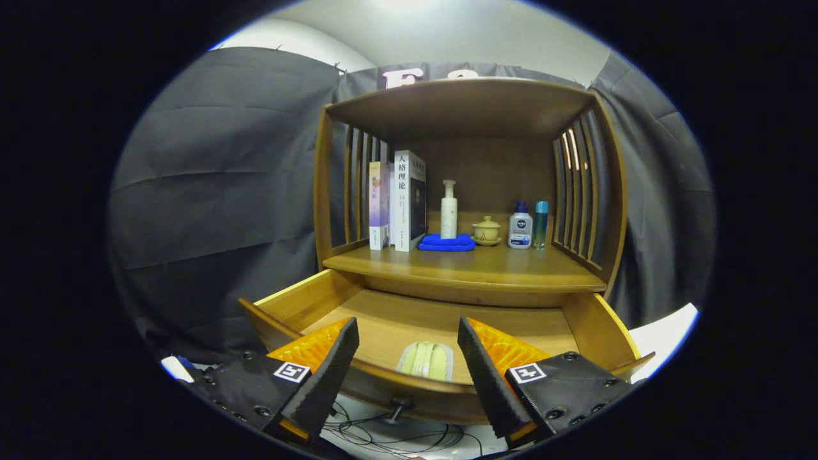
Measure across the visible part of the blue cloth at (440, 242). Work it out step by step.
True size ≈ 13.0 cm
Edges: (420, 242), (474, 242)
Size in pixels = 474 - 420 = 54 px
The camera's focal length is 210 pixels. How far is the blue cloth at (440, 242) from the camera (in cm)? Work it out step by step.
Depth = focal length · true size / size in pixels = 210 · 13.0 / 54 = 50.6 cm
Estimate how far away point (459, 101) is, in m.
0.335
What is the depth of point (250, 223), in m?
0.695
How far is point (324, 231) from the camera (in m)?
0.399
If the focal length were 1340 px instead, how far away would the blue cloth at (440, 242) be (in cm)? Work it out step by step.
Depth = focal length · true size / size in pixels = 1340 · 13.0 / 54 = 322.6 cm
